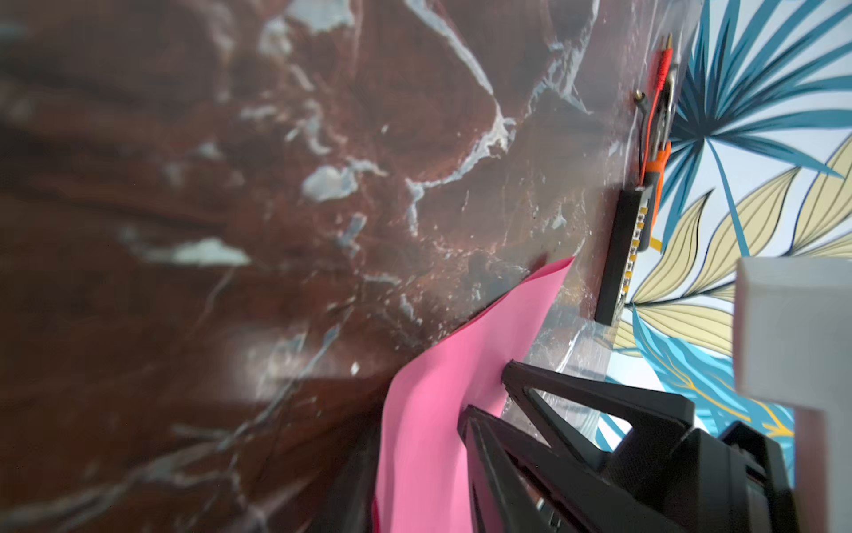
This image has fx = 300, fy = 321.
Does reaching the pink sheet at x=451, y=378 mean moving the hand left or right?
Hmm, right.
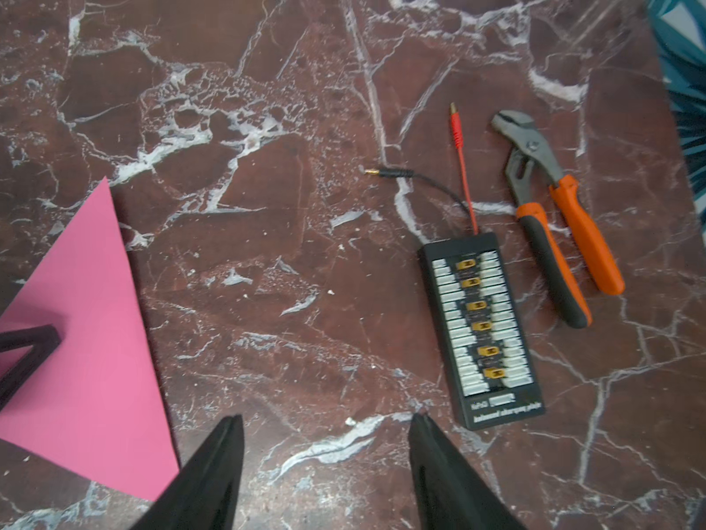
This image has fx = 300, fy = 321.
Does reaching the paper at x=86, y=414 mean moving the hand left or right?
Hmm, left.
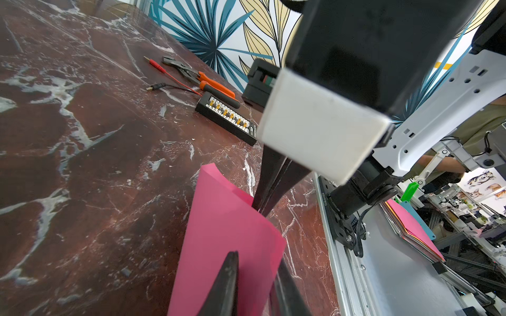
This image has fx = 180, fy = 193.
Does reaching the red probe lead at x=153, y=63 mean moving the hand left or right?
Hmm, left.
